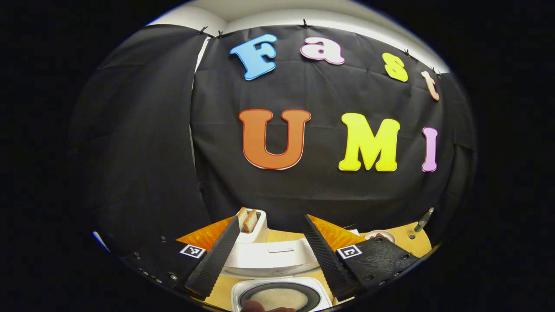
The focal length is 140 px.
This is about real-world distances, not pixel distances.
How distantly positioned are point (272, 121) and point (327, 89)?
1.005ft

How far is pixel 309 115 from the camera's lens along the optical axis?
0.550 meters

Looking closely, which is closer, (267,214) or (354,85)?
(354,85)

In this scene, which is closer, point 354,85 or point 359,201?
point 354,85

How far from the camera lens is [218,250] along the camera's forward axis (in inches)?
2.95

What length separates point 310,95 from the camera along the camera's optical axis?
53.5 centimetres

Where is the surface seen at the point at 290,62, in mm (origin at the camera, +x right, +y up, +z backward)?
(70, 507, -507)

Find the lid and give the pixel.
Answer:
(271, 258)

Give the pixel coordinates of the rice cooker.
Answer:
[277, 292]

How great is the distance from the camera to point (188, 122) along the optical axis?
562 mm

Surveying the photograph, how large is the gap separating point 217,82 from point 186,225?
2.860 ft

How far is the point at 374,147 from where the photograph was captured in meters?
0.521

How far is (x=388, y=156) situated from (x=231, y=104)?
811 mm

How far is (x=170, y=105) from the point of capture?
0.457 m

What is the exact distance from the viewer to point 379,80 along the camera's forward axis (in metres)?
0.437

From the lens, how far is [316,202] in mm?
598

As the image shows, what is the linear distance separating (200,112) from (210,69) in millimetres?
294

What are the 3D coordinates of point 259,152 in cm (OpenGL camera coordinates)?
(-7.0, 2.1, -61.0)
